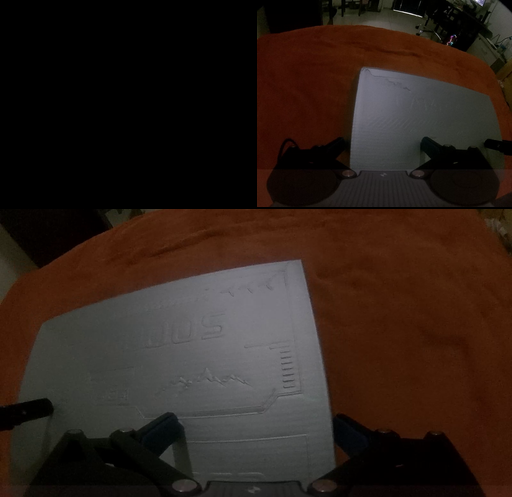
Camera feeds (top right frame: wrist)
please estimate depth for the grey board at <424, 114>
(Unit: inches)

approx. 6.2 in

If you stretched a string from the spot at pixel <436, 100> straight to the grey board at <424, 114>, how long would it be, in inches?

approx. 1.4 in

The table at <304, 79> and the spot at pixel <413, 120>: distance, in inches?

approx. 14.1 in

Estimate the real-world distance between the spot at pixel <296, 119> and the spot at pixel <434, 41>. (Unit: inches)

approx. 29.5 in

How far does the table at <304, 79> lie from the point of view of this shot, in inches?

approx. 12.6 in

